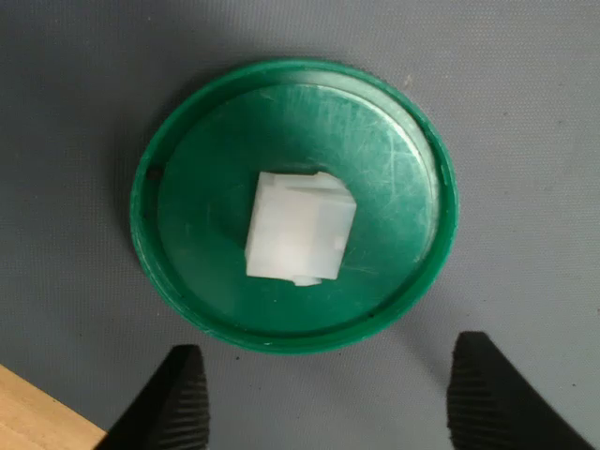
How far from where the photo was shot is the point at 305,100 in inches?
5.57

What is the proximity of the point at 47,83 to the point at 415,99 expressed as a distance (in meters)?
0.091

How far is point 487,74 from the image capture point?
14.6 centimetres

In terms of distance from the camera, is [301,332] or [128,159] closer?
[128,159]

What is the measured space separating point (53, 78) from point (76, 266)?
2.10 inches

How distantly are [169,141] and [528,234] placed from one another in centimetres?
10.7

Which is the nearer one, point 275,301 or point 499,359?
point 499,359

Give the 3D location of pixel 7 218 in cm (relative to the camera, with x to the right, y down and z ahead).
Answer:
(-7.8, -0.1, 15.4)

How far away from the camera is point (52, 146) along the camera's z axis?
0.479ft

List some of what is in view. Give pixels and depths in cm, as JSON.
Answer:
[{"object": "white terminal", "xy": [300, 228], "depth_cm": 14.9}, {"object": "green lid", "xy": [187, 309], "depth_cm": 16.4}]

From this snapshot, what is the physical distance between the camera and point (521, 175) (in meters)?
0.161

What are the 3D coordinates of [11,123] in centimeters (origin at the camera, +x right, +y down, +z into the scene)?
(-7.1, -2.5, 14.2)

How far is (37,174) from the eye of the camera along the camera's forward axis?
0.149 metres

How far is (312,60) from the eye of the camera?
137 millimetres

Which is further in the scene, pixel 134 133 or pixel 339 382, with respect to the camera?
pixel 339 382

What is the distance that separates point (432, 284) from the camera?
0.176m

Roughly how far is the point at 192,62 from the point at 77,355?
9.8cm

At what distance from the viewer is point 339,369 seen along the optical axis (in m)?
0.189
